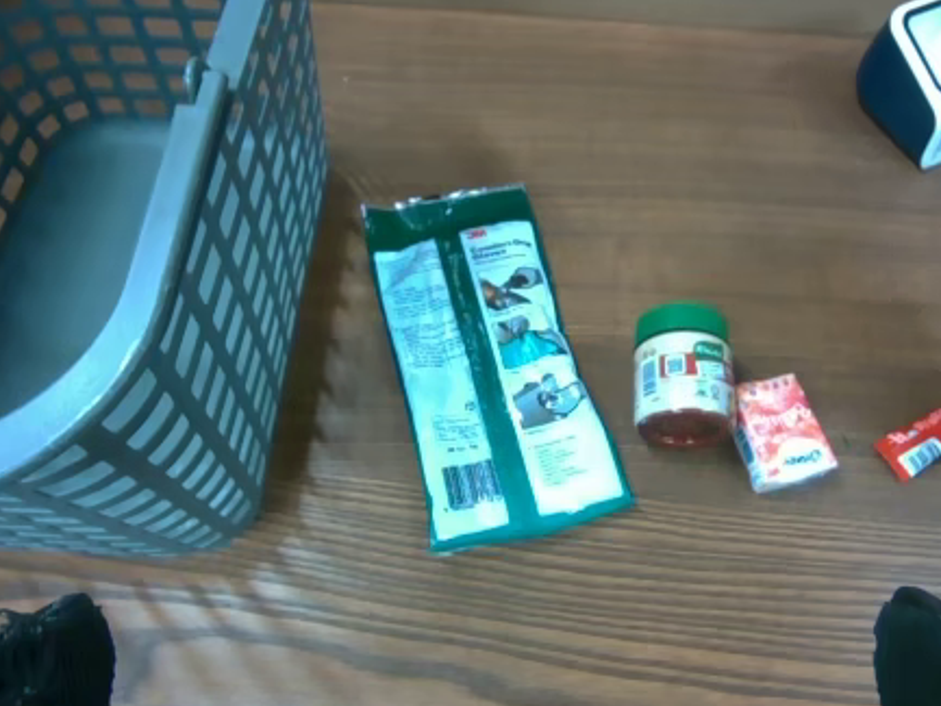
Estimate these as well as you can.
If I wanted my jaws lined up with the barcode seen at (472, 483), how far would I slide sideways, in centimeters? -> 2.5 to the left
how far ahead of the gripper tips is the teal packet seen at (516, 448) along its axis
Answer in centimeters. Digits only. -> 34.6
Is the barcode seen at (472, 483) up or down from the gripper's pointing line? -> down
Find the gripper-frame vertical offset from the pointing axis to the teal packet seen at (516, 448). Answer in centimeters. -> 18.2 down
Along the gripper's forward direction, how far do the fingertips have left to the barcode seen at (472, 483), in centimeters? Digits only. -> 32.5
